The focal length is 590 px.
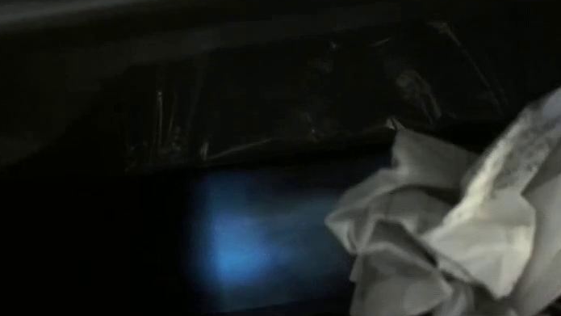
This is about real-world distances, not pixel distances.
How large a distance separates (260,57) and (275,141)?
0.07m

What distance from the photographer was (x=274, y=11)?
122 mm

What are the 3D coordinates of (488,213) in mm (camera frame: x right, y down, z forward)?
(44, 12, 120)

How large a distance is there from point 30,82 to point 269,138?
8.46 inches

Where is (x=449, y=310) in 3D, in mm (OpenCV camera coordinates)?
(36, 33, 123)

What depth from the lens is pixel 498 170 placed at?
0.399 feet

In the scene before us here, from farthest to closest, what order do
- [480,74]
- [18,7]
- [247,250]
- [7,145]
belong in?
[247,250], [480,74], [7,145], [18,7]

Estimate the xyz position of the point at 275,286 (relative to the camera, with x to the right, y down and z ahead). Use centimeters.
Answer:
(-0.5, 13.1, 59.7)

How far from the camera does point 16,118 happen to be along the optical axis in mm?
348

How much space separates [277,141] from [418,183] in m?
0.39

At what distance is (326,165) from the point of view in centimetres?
57.5

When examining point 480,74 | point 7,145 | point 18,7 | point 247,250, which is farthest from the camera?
point 247,250

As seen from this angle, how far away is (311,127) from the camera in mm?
518

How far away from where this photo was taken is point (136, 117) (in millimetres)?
524

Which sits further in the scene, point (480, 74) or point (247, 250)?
point (247, 250)

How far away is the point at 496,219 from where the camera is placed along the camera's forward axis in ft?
0.39

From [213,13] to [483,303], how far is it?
3.28 inches

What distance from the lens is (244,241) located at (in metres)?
0.59

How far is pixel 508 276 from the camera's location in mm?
118

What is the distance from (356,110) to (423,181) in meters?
0.39

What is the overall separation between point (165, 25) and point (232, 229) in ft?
1.57

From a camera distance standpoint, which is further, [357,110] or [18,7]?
[357,110]

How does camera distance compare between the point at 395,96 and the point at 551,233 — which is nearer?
the point at 551,233
